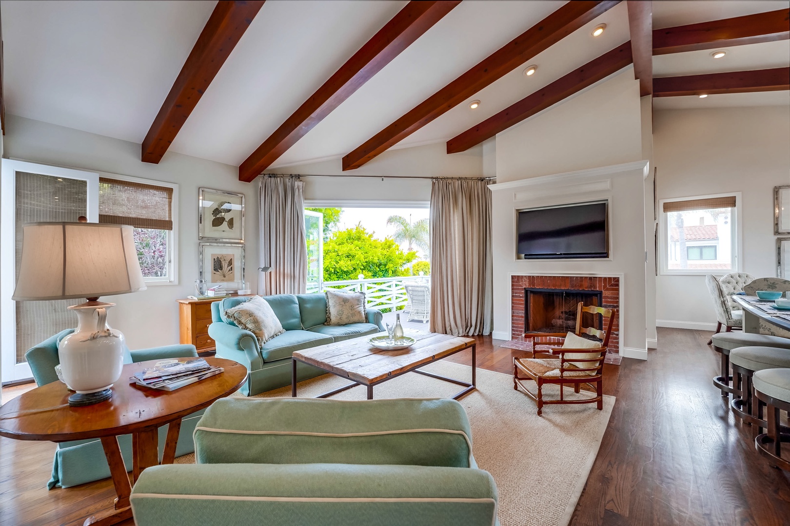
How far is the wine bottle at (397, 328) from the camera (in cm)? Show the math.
Opposite edges: (398, 313), (398, 339)
True size ≈ 22.5 cm
Apparent size = 339 − 313 = 26 px
Focal length ≈ 340 px
Distance from the camera = focal length × true size ÷ apparent size = 340 × 22.5 ÷ 26 = 294.2 cm
